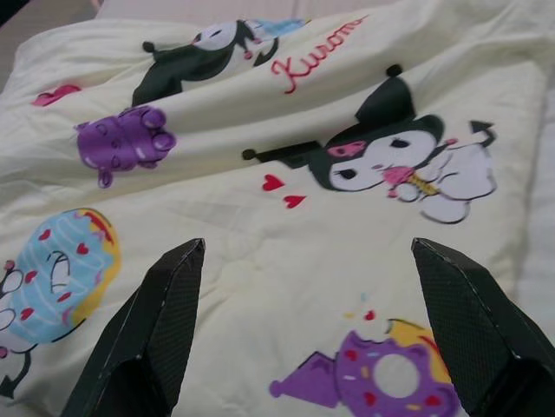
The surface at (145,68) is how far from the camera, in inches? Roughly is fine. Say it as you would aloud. twenty inches
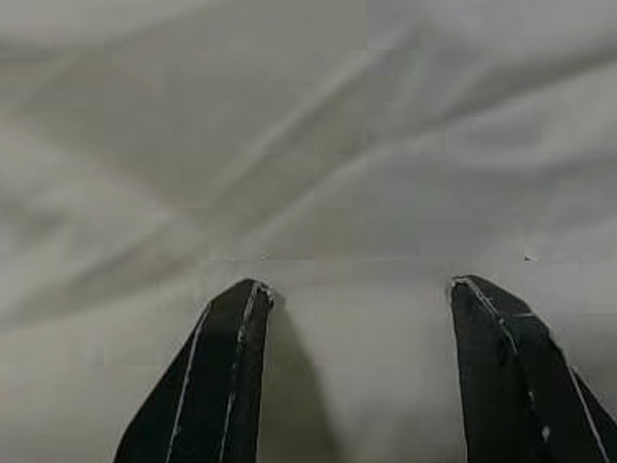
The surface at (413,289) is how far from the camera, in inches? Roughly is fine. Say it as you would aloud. four inches
